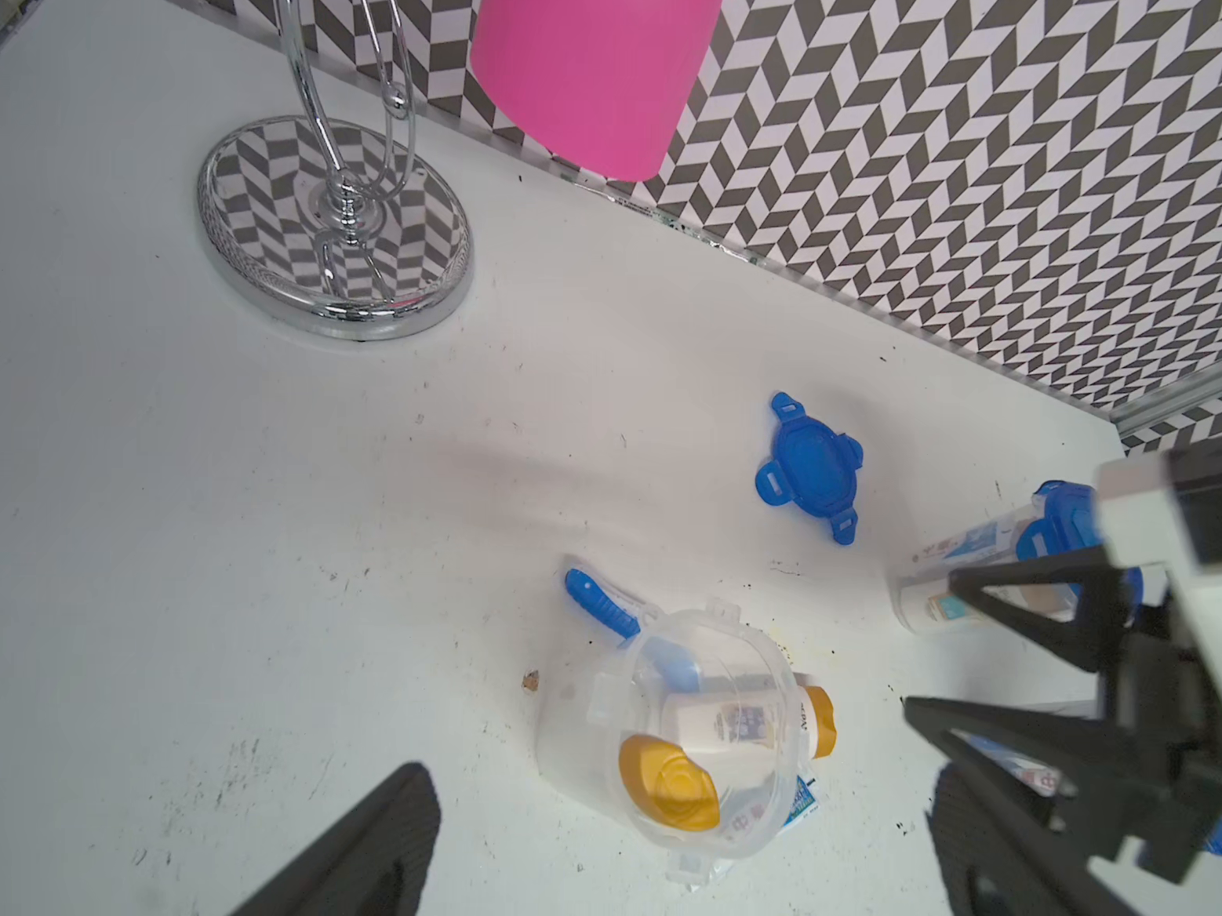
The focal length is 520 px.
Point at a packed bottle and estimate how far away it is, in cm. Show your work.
Location: (667, 781)
Edge pixels: (642, 813), (692, 761)
Size in the image = √((692 - 642)² + (813 - 761)²) = 72 px
True size ≈ 2.5 cm
Depth = focal length · true size / size in the image = 520 · 2.5 / 72 = 18.1 cm
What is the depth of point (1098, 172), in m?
0.468
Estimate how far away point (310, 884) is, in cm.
6.3
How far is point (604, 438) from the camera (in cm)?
38.4
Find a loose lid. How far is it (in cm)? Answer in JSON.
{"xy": [810, 467], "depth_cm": 44.7}
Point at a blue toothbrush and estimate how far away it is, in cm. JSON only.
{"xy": [598, 603], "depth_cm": 32.8}
